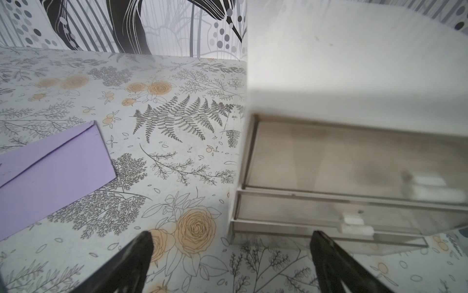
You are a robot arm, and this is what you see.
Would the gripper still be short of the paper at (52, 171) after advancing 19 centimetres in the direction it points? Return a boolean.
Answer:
false
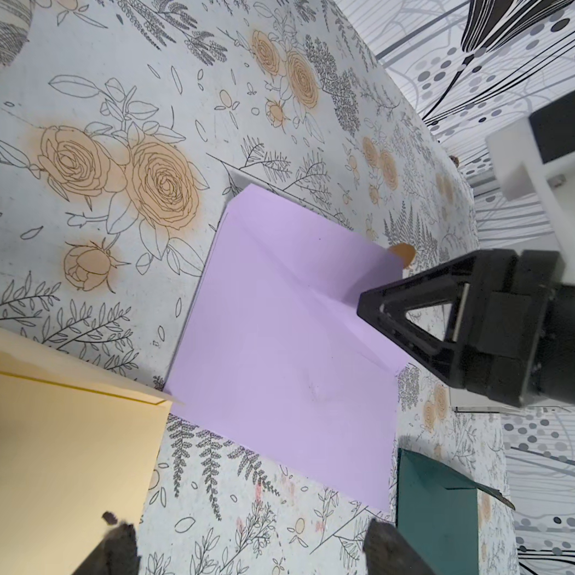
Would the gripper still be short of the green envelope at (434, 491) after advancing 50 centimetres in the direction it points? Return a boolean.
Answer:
false
